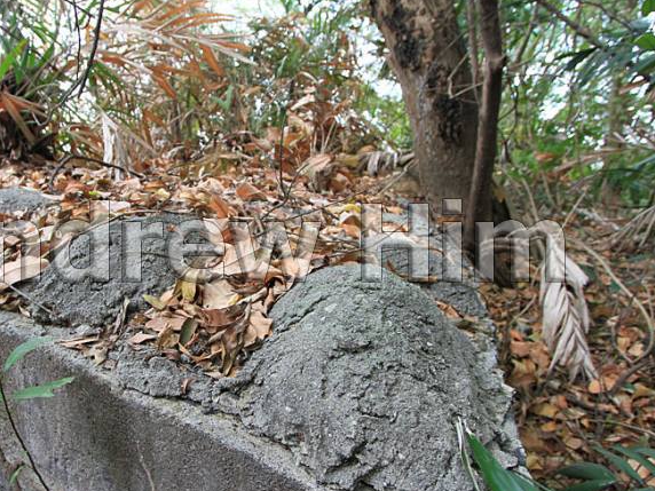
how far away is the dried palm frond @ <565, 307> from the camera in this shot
1.69 m.
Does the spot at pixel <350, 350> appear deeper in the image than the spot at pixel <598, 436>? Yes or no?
No.
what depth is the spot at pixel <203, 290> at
1.28 m.
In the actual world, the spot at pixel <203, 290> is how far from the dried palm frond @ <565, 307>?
1.04 m.
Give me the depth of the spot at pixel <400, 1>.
1.96 m.
